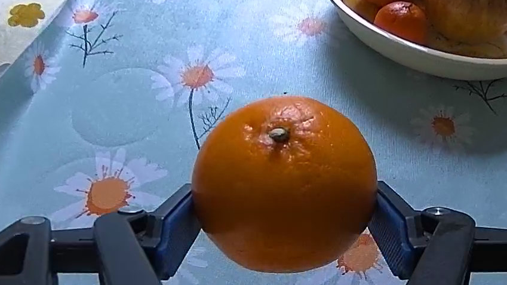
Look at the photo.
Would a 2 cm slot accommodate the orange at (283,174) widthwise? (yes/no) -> No.
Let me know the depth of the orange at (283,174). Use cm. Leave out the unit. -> 11.3
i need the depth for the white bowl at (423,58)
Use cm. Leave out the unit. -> 26.2
